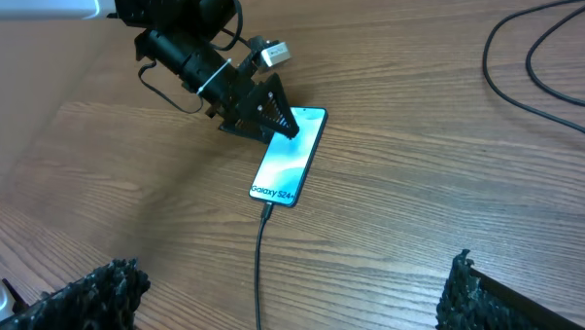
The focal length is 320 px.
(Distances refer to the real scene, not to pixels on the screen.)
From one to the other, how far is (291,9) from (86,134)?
0.536 m

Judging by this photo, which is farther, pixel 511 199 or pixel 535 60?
pixel 535 60

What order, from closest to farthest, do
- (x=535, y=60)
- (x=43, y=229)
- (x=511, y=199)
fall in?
(x=511, y=199) < (x=535, y=60) < (x=43, y=229)

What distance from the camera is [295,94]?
0.521m

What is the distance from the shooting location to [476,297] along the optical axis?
7.9 centimetres

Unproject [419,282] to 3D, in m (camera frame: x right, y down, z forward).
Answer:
(0.131, 0.122, 0.324)

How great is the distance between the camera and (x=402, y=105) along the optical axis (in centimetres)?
43.2

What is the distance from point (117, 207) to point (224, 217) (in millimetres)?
235

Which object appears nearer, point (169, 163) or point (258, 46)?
point (258, 46)

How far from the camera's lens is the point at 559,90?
0.361 meters

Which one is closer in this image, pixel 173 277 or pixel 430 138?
pixel 430 138

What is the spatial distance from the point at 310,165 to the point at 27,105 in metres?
0.796

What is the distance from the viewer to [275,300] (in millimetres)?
373

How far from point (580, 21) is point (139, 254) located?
0.685m

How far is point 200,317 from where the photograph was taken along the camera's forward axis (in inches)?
15.69

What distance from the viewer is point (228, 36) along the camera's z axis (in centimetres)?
68.4

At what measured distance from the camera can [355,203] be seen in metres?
0.391

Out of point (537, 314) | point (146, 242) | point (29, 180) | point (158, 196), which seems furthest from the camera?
point (29, 180)

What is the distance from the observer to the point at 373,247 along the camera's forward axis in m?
0.358

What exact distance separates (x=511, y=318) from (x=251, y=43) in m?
0.427

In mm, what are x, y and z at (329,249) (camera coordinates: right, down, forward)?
(45, 101, 376)

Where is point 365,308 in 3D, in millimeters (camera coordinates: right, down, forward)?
(78, 151, 333)

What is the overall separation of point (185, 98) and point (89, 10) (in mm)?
353
